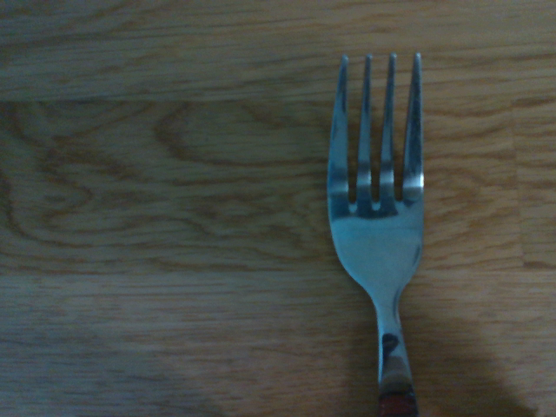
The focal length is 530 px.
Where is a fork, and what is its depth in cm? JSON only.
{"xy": [377, 234], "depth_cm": 14.7}
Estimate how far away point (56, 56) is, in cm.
15.9
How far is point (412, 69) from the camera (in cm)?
15.8
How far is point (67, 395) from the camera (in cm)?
14.7
